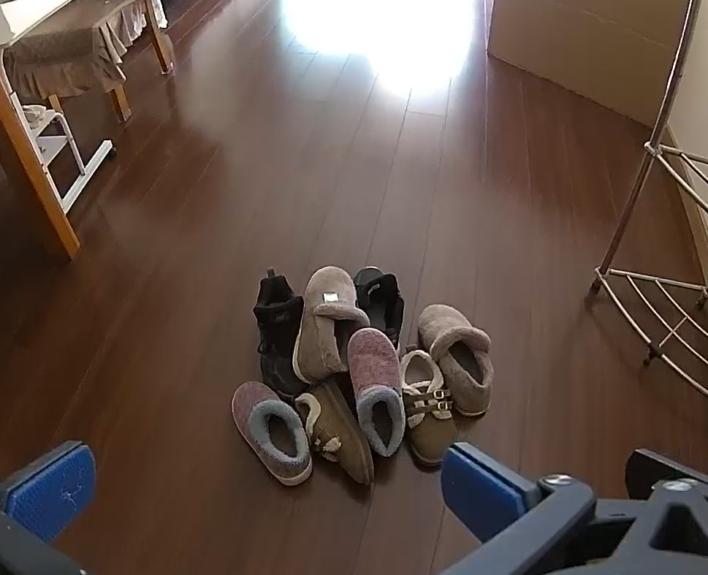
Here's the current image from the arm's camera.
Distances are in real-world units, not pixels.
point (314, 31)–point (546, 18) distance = 1.0m
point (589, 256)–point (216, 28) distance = 2.0m
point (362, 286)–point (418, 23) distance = 1.8m
